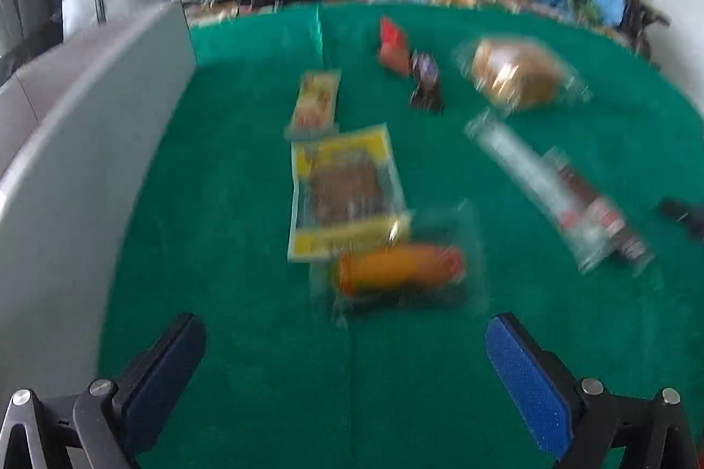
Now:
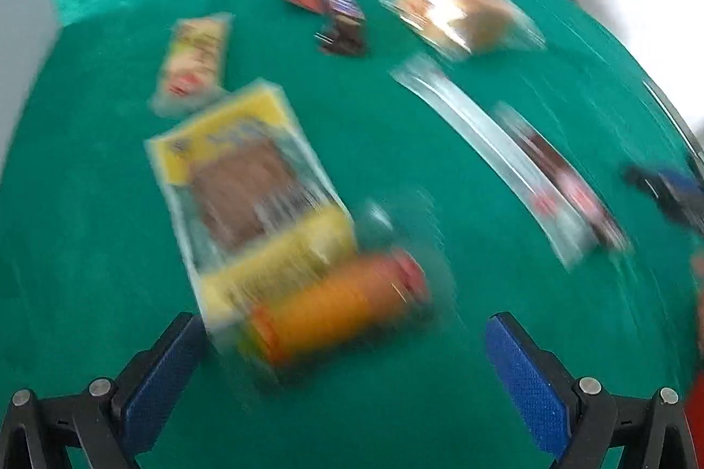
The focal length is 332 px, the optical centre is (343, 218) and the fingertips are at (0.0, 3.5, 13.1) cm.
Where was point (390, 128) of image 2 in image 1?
[454, 163]
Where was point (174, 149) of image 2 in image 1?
[304, 155]
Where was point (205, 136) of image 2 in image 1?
[327, 153]
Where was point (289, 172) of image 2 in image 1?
[378, 187]
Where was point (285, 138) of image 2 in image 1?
[380, 162]
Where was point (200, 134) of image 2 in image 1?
[324, 152]
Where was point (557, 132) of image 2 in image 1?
[598, 170]
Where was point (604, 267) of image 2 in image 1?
[624, 279]
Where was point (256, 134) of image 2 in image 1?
[360, 158]
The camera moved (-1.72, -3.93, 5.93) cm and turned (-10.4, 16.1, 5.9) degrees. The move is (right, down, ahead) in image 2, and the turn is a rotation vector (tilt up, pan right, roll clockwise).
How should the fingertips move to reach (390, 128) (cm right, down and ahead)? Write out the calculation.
Same point in image 1: (454, 163)
Lens distortion: too large to triangulate
Depth ≈ 17.5 cm
Right of the camera ≈ 2.6 cm
Down from the camera ≈ -4.9 cm
From the fingertips = (right, down, depth) − fingertips = (2.6, -4.9, 17.5) − (0.0, 3.5, 13.1) = (2.6, -8.4, 4.4) cm
Would closing now pinch that exact spot? no
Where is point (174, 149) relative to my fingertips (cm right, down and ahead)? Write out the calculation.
Same point in image 1: (304, 155)
Lens distortion: too large to triangulate
Depth ≈ 14.1 cm
Right of the camera ≈ -8.0 cm
Down from the camera ≈ -3.3 cm
From the fingertips = (right, down, depth) − fingertips = (-8.0, -3.3, 14.1) − (0.0, 3.5, 13.1) = (-8.0, -6.8, 1.0) cm
Would closing now pinch that exact spot? no
